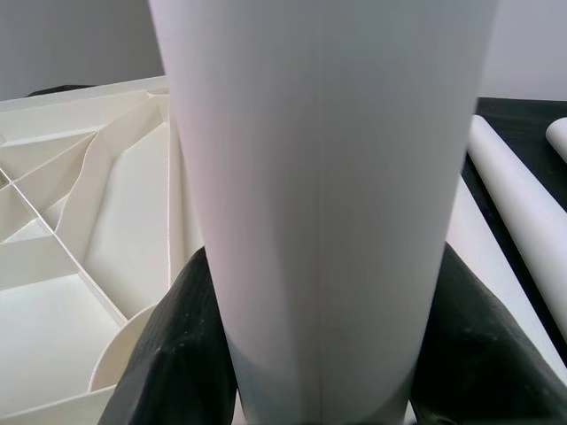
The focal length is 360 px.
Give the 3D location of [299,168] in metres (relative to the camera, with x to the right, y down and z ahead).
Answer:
(0.002, -0.006, 0.053)

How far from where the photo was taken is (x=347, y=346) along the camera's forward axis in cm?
5.6

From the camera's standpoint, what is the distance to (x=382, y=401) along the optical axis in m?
0.062

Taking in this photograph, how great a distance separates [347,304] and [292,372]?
0.051ft

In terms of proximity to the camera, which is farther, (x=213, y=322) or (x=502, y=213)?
(x=502, y=213)

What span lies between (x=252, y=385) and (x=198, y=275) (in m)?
0.022

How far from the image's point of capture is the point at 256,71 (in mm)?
49

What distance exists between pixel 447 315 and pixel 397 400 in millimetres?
19

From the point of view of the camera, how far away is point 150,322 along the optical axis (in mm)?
62

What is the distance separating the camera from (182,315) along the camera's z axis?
0.060m

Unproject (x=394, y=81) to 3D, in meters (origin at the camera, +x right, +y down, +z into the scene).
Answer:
(0.015, -0.018, 0.049)

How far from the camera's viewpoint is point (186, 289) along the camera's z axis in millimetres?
65

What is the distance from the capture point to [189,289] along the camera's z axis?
0.065m

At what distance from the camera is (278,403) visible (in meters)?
0.063

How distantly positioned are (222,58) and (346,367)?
5.0 cm

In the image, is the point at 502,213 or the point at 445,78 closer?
the point at 445,78

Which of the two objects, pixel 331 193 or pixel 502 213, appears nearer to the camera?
pixel 331 193

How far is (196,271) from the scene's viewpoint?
0.227 ft

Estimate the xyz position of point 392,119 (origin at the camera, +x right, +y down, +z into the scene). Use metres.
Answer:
(0.015, -0.013, 0.052)
